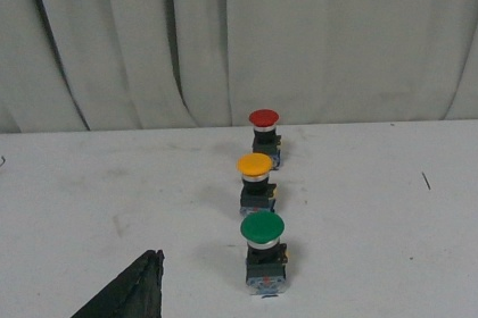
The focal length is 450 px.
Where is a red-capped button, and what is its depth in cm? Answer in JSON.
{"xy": [263, 117], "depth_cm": 57.8}
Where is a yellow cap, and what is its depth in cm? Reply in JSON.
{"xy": [253, 165], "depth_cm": 48.8}
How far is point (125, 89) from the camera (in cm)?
66.5
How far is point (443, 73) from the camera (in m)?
0.66
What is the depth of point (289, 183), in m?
0.58
